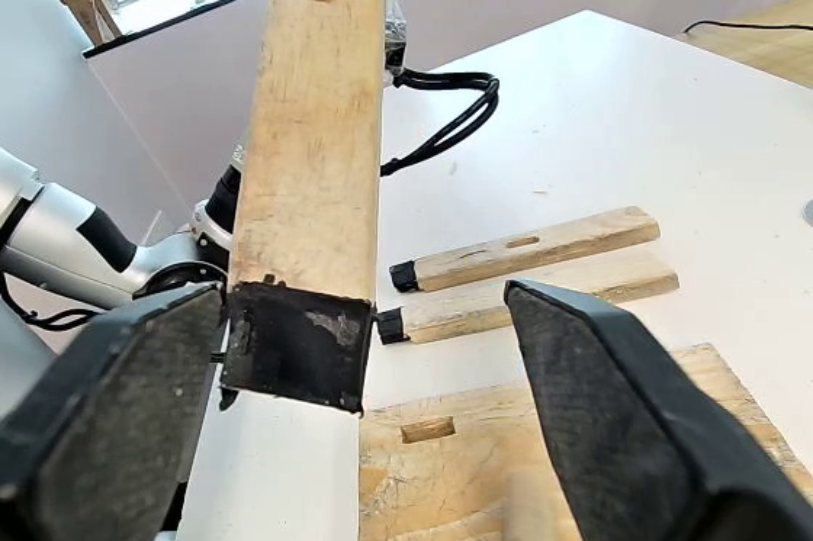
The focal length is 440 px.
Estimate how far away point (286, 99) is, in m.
0.120
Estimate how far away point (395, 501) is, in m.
0.276
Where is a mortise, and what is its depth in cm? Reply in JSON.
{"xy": [430, 430], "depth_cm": 31.1}
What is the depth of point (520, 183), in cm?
54.1
